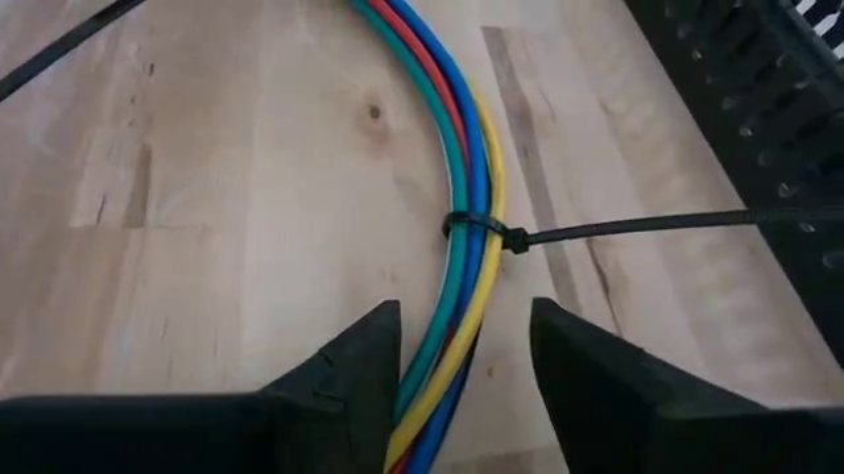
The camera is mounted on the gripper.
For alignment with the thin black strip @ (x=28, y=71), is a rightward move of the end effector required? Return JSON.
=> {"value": false}
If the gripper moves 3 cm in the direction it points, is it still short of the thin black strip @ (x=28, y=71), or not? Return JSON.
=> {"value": true}
